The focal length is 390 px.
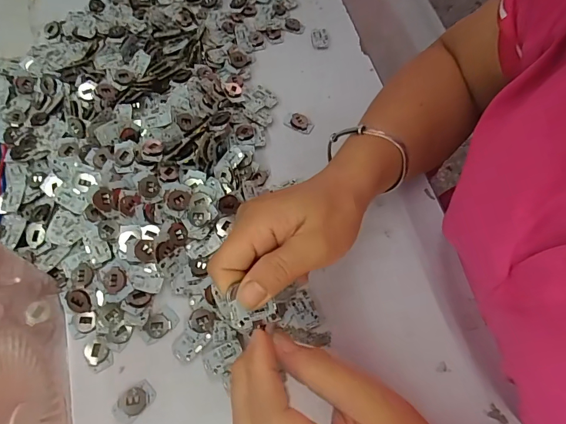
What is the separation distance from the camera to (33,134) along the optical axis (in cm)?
35.3

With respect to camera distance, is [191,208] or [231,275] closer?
[231,275]

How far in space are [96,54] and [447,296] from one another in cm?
41.7

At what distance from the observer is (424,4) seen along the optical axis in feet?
2.528

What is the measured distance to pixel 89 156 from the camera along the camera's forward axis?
13.31 inches

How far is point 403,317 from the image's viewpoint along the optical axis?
12.79 inches

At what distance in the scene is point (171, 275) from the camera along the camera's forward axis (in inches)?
12.26

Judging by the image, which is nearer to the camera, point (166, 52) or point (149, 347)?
point (149, 347)

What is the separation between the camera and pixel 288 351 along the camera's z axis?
21.7 cm

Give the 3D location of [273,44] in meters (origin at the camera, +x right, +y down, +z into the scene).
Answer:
(-0.012, -0.192, 0.446)

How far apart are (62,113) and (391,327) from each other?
1.191ft

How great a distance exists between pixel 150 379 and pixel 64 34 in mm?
389

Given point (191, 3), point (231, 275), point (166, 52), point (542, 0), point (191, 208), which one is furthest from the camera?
point (191, 3)

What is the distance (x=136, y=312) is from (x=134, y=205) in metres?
0.089

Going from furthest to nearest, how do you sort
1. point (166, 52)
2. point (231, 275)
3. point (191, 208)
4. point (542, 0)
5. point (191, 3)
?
1. point (191, 3)
2. point (166, 52)
3. point (191, 208)
4. point (542, 0)
5. point (231, 275)

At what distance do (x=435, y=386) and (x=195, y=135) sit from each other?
28.8 centimetres

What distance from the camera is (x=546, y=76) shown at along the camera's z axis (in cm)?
25.6

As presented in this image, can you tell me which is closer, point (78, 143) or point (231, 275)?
point (231, 275)

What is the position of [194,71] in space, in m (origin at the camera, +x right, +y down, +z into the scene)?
(-0.092, -0.146, 0.396)

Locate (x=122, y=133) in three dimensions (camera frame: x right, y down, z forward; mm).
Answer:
(-148, -73, 346)

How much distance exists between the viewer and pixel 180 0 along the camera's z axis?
0.458m

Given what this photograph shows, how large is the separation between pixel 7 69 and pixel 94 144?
0.157 meters

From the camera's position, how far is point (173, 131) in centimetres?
34.8
